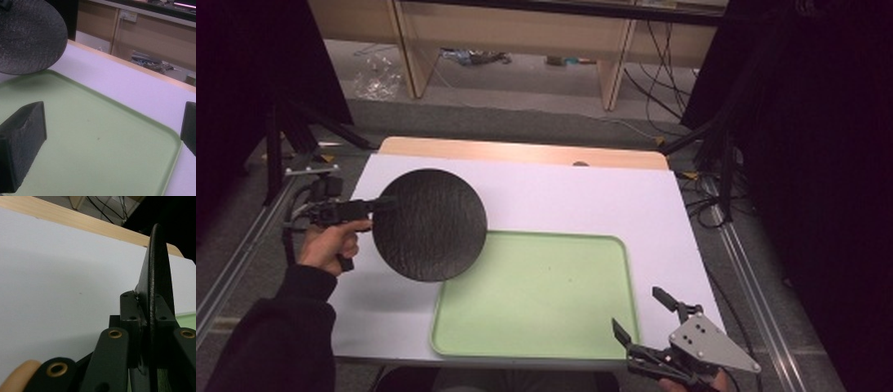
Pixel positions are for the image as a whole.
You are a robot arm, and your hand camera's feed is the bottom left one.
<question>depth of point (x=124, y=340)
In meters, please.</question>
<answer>0.067</answer>
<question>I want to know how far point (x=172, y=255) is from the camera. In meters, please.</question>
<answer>0.582</answer>
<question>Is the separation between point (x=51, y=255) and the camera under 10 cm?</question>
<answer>no</answer>
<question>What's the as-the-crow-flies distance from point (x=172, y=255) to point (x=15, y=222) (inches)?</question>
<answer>18.9</answer>
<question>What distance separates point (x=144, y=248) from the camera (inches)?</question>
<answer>19.4</answer>
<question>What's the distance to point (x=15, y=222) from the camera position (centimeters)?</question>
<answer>29.6</answer>
